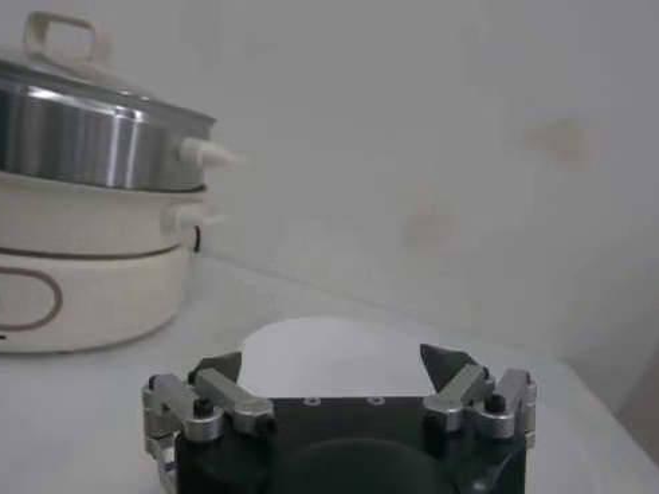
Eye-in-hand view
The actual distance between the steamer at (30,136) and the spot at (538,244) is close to 64.9cm.
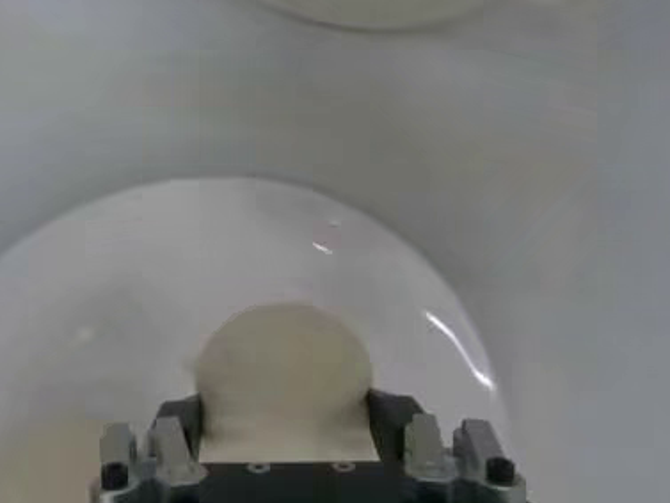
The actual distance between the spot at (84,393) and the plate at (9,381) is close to 3.3cm.
